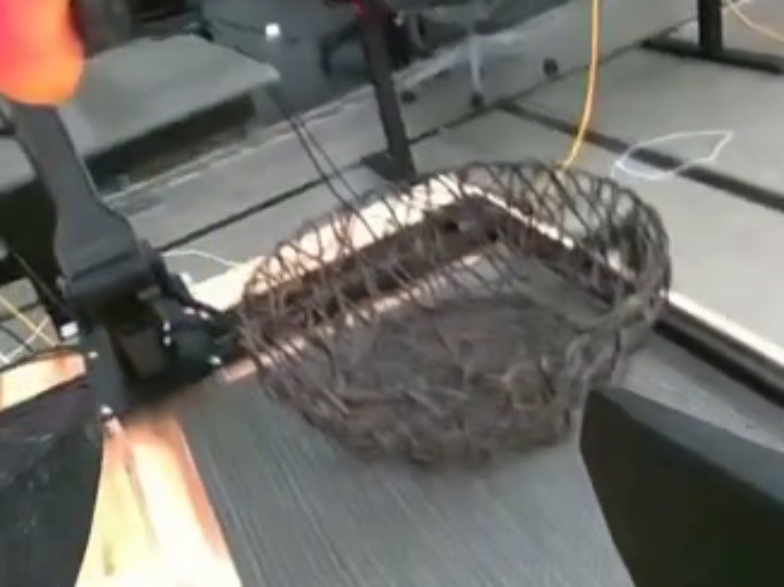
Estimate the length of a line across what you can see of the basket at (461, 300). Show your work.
Physical span ≈ 28.4 cm
Edges: (259, 375), (667, 259)
Span in pixels = √((667 − 259)² + (375 − 259)²) = 424 px
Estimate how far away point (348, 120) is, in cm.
371.9
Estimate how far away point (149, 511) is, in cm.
60.1
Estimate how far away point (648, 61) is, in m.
3.325
